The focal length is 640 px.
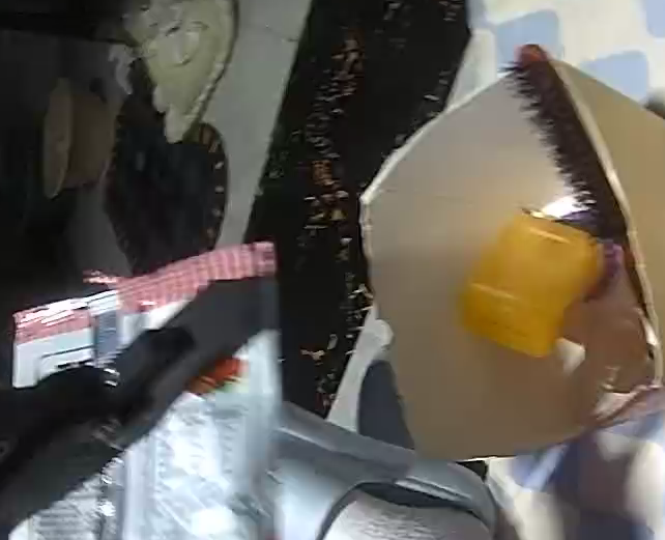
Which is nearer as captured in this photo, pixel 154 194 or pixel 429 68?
pixel 429 68

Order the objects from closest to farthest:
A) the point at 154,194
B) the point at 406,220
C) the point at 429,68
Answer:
the point at 406,220, the point at 429,68, the point at 154,194

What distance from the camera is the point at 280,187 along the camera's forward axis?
0.652 metres

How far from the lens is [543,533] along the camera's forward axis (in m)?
0.373

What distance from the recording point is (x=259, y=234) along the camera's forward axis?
0.686 m

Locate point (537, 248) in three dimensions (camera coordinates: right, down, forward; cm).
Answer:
(11.4, -1.5, 34.7)

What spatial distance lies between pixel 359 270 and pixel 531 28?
24.7 cm

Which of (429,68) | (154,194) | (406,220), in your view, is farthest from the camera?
(154,194)

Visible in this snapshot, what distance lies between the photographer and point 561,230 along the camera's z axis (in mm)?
349

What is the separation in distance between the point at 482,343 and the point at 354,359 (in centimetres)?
22.5

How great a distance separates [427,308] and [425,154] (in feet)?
0.265

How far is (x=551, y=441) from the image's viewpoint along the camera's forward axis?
33.0cm

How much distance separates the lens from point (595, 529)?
1.121ft

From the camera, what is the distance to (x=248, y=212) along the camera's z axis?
27.82 inches

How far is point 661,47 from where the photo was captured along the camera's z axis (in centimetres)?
32.0

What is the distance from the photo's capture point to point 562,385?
1.176 ft

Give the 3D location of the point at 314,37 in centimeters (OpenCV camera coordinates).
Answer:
(-1.4, -23.1, 60.5)

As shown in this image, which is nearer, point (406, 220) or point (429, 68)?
point (406, 220)

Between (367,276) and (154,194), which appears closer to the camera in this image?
(367,276)

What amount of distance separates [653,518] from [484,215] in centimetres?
19.4

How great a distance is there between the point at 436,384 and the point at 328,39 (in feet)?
1.304

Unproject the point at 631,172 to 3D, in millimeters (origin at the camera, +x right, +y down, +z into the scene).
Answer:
(118, -43, 235)

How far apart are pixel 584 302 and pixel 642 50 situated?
6.11 inches
